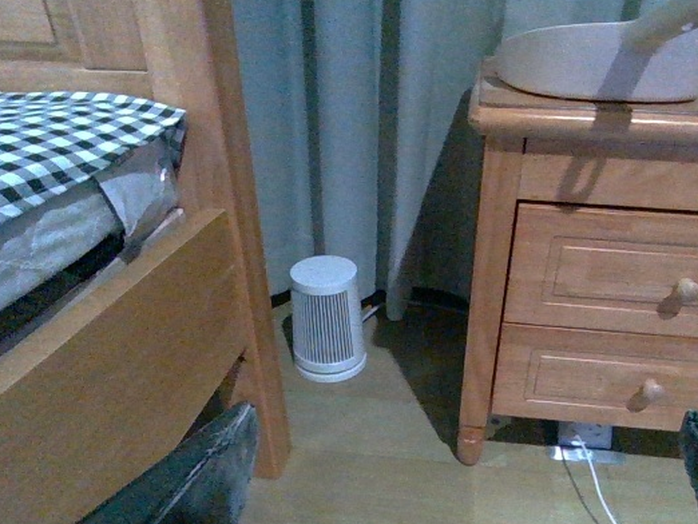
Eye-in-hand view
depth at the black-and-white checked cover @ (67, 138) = 369 millimetres.
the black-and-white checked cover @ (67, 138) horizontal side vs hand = Left.
